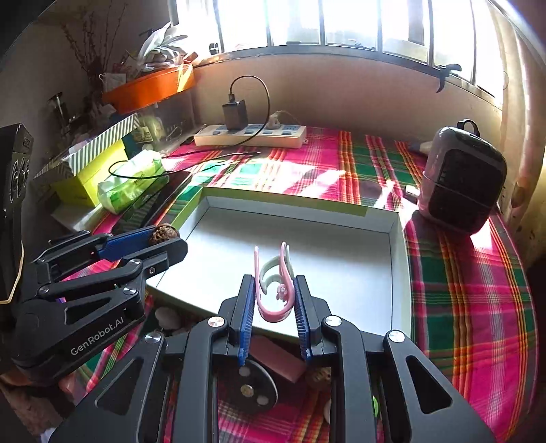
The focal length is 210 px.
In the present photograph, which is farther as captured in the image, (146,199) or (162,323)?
(146,199)

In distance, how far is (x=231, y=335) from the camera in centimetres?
7.3

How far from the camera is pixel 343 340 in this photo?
0.214ft

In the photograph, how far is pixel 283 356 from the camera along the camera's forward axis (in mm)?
131

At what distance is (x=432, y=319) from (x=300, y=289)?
0.533 feet

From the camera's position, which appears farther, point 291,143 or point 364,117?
point 364,117

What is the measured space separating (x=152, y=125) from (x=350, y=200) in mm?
509

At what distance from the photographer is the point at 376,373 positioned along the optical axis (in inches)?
2.38

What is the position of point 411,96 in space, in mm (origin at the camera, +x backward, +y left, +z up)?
(-350, -341, 323)

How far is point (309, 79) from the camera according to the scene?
1.382 ft

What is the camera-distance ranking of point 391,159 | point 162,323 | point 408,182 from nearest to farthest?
point 162,323
point 408,182
point 391,159

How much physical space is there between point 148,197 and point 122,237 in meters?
0.209

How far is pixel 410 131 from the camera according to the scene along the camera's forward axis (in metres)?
0.412

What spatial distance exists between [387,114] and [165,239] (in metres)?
0.543

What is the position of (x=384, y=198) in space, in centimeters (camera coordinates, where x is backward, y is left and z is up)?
(-27.1, -16.3, 4.4)

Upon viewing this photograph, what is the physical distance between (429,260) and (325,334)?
202mm

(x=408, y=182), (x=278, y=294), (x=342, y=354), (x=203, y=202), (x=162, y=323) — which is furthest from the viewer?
(x=408, y=182)

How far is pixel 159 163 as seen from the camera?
1.105 feet

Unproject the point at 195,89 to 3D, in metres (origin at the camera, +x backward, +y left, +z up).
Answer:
(-0.511, 0.232, 0.427)

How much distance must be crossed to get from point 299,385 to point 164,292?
135 mm

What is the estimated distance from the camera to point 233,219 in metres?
0.261

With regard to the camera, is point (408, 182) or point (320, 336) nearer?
point (320, 336)

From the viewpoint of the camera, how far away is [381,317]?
6.25 inches
